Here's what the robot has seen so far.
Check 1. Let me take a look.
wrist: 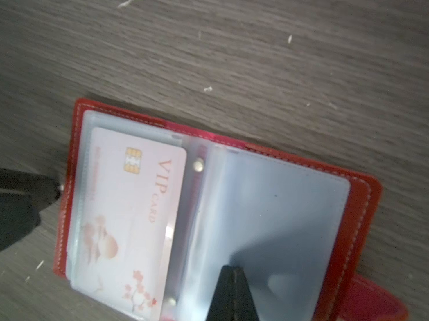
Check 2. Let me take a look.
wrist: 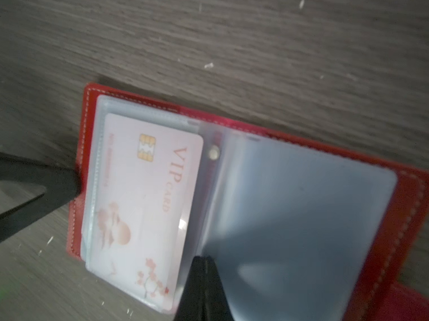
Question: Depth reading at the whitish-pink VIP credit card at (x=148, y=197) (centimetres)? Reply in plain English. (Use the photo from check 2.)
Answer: The z-distance from the camera to the whitish-pink VIP credit card at (x=148, y=197) is 9.1 cm.

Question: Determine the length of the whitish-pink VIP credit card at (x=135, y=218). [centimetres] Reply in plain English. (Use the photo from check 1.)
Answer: The maximum extent of the whitish-pink VIP credit card at (x=135, y=218) is roughly 8.8 cm.

